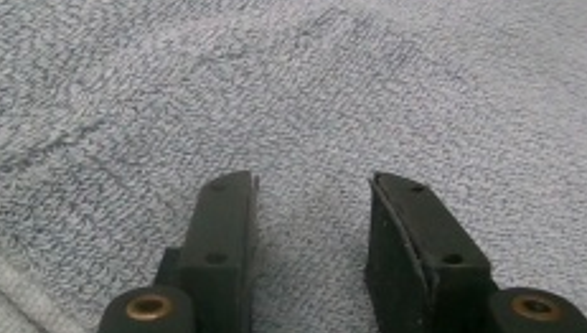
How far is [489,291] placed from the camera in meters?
0.08

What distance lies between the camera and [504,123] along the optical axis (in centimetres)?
16.1

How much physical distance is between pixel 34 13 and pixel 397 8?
4.18 inches

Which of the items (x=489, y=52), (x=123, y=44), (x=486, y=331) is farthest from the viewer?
(x=489, y=52)

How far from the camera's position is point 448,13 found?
18.2cm

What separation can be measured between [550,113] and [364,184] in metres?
0.07

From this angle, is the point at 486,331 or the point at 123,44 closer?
the point at 486,331

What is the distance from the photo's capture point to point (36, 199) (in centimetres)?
9.7

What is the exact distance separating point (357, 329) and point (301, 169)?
1.58 inches

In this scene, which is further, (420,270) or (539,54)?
(539,54)

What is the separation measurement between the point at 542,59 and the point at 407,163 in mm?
74

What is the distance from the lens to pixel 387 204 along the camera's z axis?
0.307 feet

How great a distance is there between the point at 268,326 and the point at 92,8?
0.09 meters

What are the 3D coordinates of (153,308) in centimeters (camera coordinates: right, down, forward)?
(-1.8, 1.8, 7.0)

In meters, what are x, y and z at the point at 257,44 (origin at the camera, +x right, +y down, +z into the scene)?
(-0.010, -0.033, 0.150)

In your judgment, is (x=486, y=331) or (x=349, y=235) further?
(x=349, y=235)

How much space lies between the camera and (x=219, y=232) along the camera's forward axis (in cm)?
8.1

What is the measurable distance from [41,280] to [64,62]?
5.4cm

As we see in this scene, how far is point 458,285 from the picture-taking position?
0.247 ft

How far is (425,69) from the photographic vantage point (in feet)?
0.54

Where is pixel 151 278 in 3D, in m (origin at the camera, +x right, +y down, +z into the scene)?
(-0.025, 0.020, 0.096)

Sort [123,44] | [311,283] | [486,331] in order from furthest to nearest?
[123,44] > [311,283] > [486,331]

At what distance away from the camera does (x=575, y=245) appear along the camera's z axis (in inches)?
5.31
